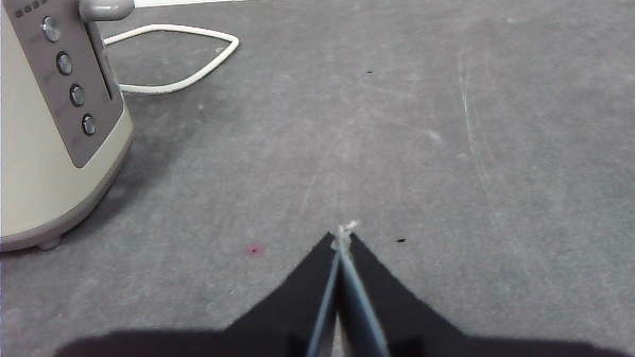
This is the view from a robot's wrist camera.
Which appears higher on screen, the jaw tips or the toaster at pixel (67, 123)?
the toaster at pixel (67, 123)

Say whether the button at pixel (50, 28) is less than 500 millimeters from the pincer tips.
yep

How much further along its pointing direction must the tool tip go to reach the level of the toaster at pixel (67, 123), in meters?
about 0.155 meters

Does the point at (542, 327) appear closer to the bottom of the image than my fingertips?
yep

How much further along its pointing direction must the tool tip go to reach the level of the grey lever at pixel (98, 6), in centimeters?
about 19.1 centimeters

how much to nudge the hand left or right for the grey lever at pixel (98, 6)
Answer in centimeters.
left by 15.2 centimeters

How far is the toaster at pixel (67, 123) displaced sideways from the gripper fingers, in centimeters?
left by 16.5 centimeters

